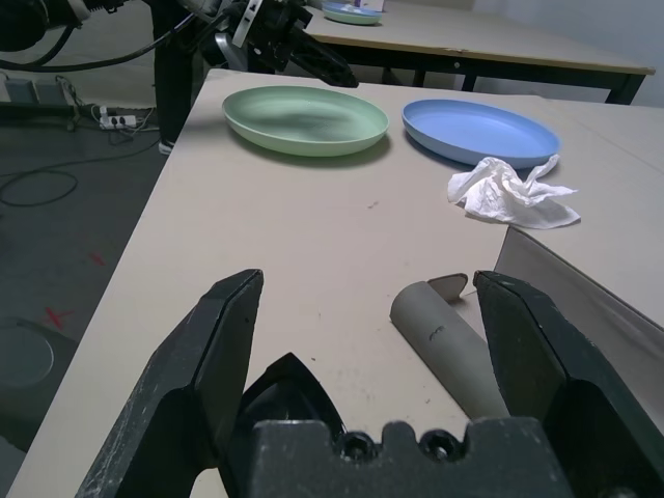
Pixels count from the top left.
depth of the surface at [25, 144] - 189.8 centimeters.
depth of the surface at [375, 87] - 67.7 centimeters.
depth of the surface at [17, 182] - 163.1 centimeters.
depth of the surface at [73, 229] - 143.1 centimeters.
depth of the surface at [495, 238] - 34.3 centimeters.
depth of the surface at [512, 102] - 71.9 centimeters.
